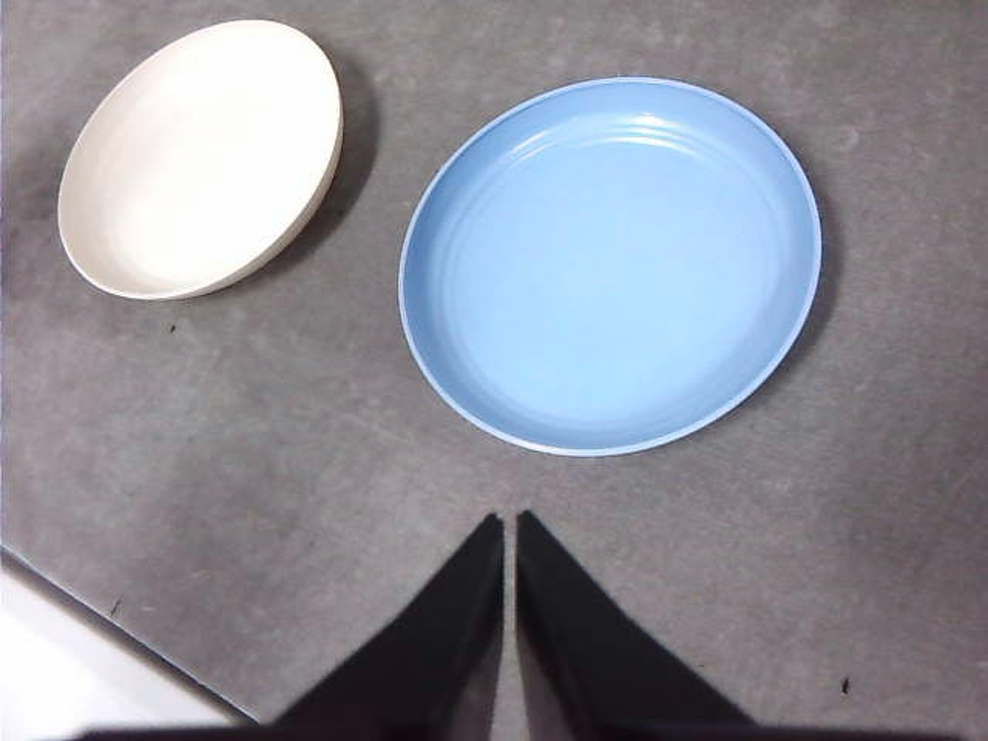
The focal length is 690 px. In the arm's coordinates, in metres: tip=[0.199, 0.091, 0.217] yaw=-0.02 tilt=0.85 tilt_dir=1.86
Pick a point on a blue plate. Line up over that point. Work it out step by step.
Blue plate: pixel (612, 263)
Where the gripper would land: (653, 624)
Error right in the picture ≈ -0.005 m
Error up in the picture ≈ 0.171 m
Picture right, in the arm's axes = (cos(yaw), sin(yaw)) = (cos(-0.02), sin(-0.02)) = (1.000, -0.020)
Picture up, in the arm's axes = (-sin(yaw), cos(yaw)) = (0.020, 1.000)
Move = error right * picture right + error up * picture up = -0.005 * (1.000, -0.020) + 0.171 * (0.020, 1.000) = (-0.002, 0.171) m
Target = tip + move = (0.199, 0.091) + (-0.002, 0.171) = (0.197, 0.262) m
Length of the move = sqrt((-0.002)^2 + 0.171^2) = 0.171 m
Lined up already (within 0.02 m)? 0.171 >= 0.02, so no
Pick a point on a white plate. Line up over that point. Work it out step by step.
White plate: pixel (201, 155)
Where the gripper would land: (653, 624)
Error right in the picture ≈ -0.263 m
Error up in the picture ≈ 0.288 m
Picture right, in the arm's axes = (cos(yaw), sin(yaw)) = (cos(-0.02), sin(-0.02)) = (1.000, -0.020)
Picture up, in the arm's axes = (-sin(yaw), cos(yaw)) = (0.020, 1.000)
Move = error right * picture right + error up * picture up = -0.263 * (1.000, -0.020) + 0.288 * (0.020, 1.000) = (-0.257, 0.293) m
Target = tip + move = (0.199, 0.091) + (-0.257, 0.293) = (-0.058, 0.384) m
Length of the move = sqrt((-0.257)^2 + 0.293^2) = 0.390 m
Lined up already (within 0.02 m)? 0.390 >= 0.02, so no
